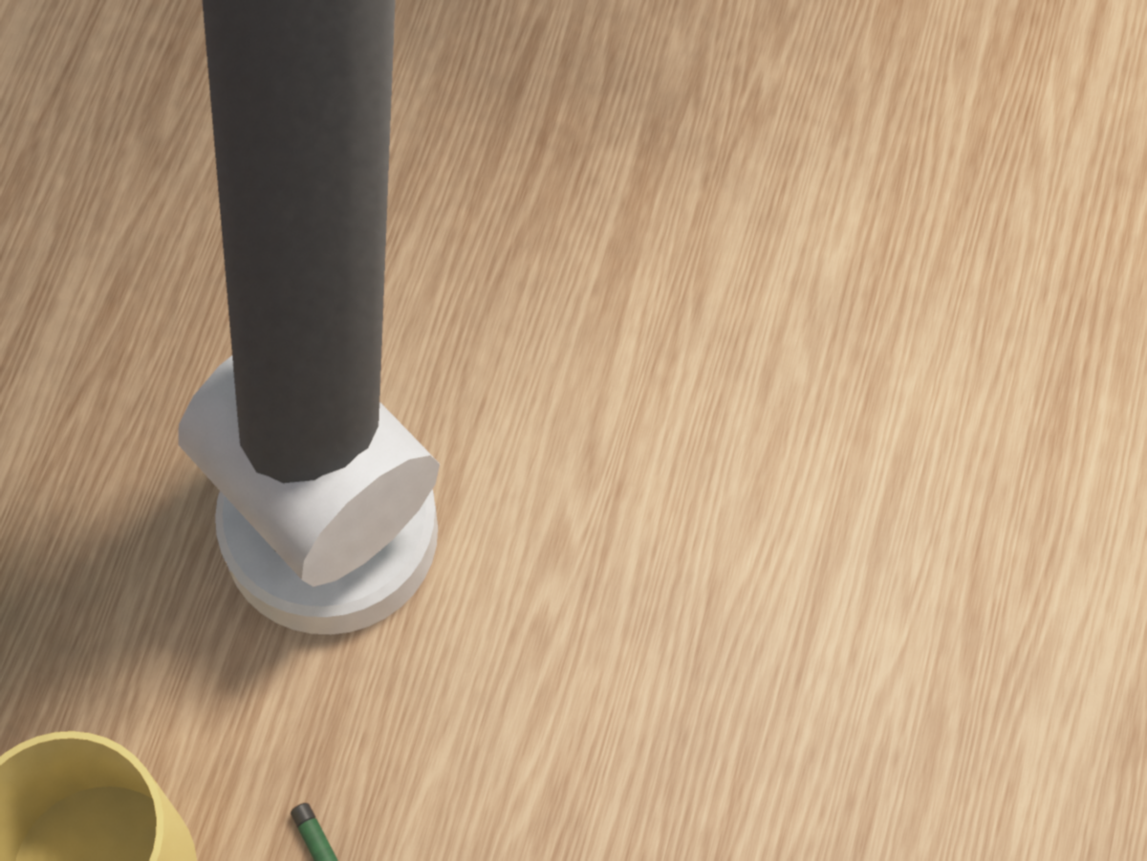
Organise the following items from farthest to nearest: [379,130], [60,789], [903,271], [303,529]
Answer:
[903,271] → [60,789] → [303,529] → [379,130]

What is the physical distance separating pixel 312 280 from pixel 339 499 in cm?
16.2

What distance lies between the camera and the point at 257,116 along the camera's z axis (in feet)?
2.29

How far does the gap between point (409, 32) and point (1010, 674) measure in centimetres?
47.7

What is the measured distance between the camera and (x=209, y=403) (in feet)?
3.09

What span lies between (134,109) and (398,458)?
1.108 ft

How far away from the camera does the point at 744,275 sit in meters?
1.12

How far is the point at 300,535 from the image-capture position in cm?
92.8

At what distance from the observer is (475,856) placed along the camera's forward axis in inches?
39.44

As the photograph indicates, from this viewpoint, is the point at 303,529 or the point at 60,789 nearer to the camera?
the point at 303,529

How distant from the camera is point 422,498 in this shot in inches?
38.76

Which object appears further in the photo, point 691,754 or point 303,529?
point 691,754

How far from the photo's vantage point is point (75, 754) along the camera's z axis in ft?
3.13

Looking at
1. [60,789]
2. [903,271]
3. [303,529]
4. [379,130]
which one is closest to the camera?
[379,130]

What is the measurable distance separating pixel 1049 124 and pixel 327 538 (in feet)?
1.58

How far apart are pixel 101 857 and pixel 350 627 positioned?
15.8 centimetres

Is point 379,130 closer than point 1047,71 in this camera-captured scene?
Yes

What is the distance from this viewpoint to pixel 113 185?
1143 mm

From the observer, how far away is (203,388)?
0.94m

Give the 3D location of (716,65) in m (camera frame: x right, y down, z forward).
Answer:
(0.079, -0.201, 1.174)

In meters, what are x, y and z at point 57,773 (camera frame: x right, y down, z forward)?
(-0.235, 0.156, 0.974)

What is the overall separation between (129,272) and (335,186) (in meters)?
0.42

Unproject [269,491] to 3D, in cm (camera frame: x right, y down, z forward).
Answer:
(-13.3, 2.7, 93.2)
